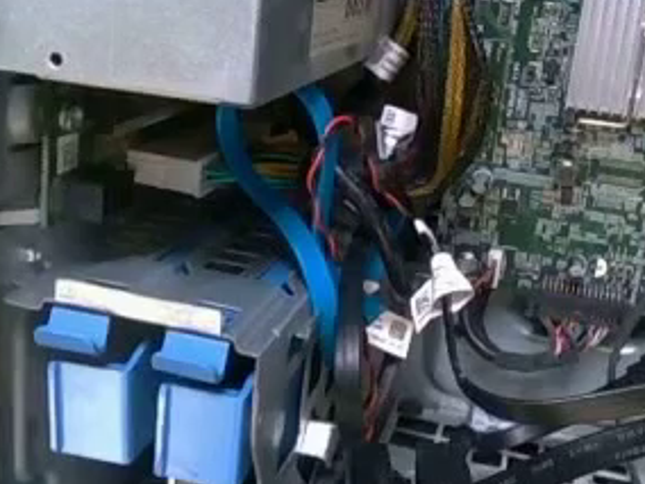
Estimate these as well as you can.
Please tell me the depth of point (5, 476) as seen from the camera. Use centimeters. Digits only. 24.8
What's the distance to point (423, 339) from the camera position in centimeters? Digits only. 35.7
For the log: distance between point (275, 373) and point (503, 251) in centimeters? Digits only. 12.9
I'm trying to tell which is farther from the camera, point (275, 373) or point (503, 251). point (503, 251)
